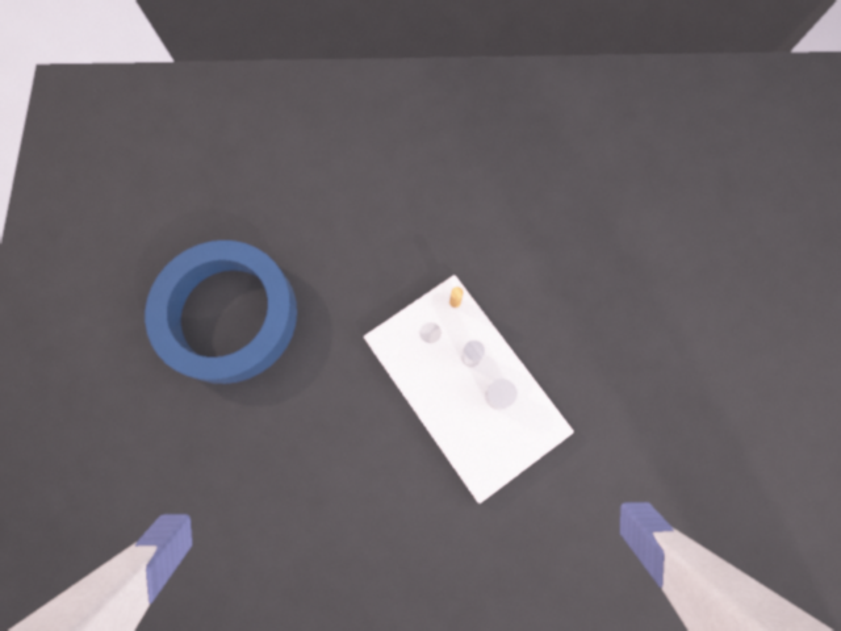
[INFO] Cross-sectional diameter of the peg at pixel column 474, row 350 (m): 0.015
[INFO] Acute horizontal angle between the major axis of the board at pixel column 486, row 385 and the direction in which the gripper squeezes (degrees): 56
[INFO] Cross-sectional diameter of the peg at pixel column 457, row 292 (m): 0.010
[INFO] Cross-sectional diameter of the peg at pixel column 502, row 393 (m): 0.021
